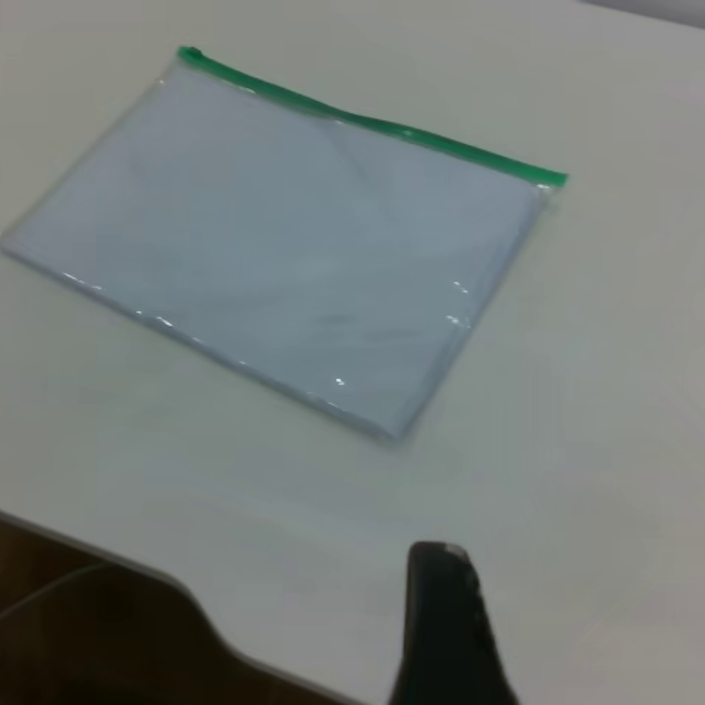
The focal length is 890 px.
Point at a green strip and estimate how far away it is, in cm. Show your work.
Location: (190, 55)
Opposite edges: (178, 55), (562, 186)
Size in pixels = sqrt((562 - 178)**2 + (186 - 55)**2) = 406 px
Real size ~ 31.3 cm
Distance = focal length * real size / size in pixels = 890 * 31.3 / 406 = 68.6 cm
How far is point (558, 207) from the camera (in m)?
0.616
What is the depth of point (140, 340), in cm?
57.2
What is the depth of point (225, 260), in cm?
60.3
